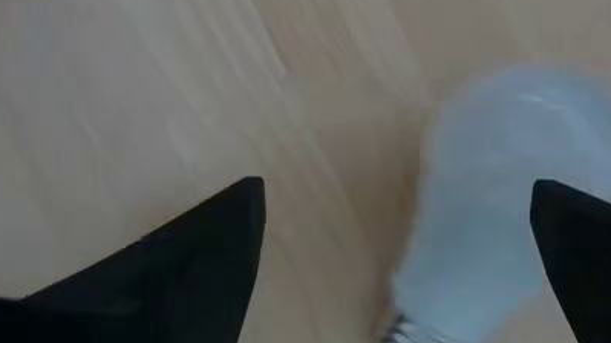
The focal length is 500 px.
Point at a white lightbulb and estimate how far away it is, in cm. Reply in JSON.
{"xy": [515, 199], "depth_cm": 14.6}
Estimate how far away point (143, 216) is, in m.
0.15
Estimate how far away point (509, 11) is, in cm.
17.4
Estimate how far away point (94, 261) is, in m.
0.15
